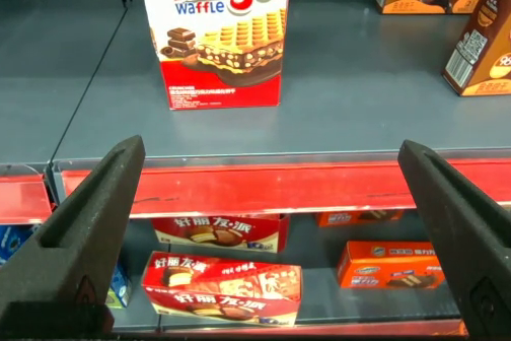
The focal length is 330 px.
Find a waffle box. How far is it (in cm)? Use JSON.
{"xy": [226, 289], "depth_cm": 46.6}
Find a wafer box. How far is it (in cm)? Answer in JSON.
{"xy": [386, 265], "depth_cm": 52.4}
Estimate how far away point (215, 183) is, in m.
0.239
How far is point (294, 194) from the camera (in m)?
0.248
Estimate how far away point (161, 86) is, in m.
0.297
